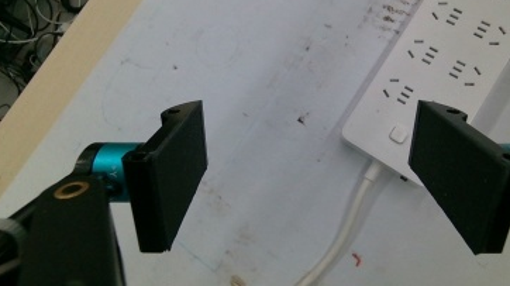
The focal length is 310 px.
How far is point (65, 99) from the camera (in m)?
0.377
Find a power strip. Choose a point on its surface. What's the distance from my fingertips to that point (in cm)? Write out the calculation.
Where the fingertips would meet: at (307, 137), depth ~ 11.4 cm
Power strip: at (454, 47), depth ~ 26.3 cm
Forward = object depth - fingertip depth = 26.3 - 11.4 = 14.9 cm
Right of the fingertips ~ 14.0 cm
Down from the fingertips ~ -6.8 cm
Distance = sqrt(forward**2 + right**2 + down**2) = sqrt(14.9**2 + 14.0**2 + (-6.8)**2) = 21.5 cm
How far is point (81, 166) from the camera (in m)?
0.079
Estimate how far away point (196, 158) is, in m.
0.111
